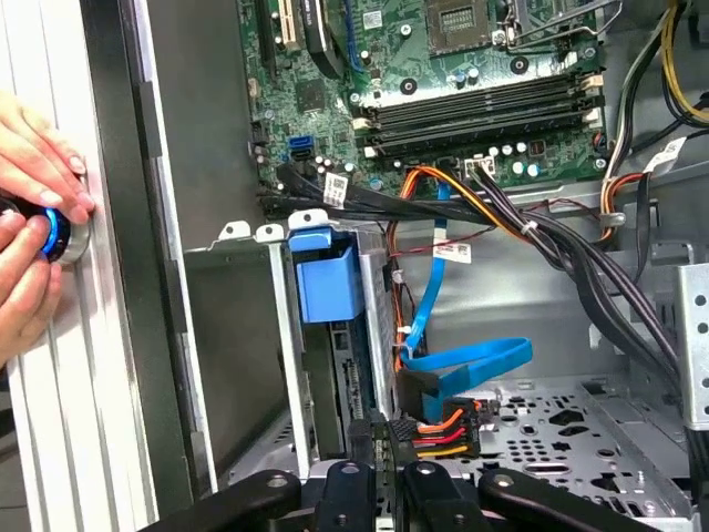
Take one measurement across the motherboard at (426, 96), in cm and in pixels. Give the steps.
Physical size: about 24.7 cm
Edges: (248, 96), (603, 96)
Apparent size = 603 - 248 = 355 px
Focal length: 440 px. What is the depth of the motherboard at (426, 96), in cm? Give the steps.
Depth = focal length * physical size / apparent size = 440 * 24.7 / 355 = 30.6 cm
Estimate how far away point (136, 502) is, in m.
0.41
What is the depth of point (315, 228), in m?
0.19
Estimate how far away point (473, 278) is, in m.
0.33
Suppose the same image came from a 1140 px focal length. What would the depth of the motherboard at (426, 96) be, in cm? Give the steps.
Depth = focal length * physical size / apparent size = 1140 * 24.7 / 355 = 79.3 cm
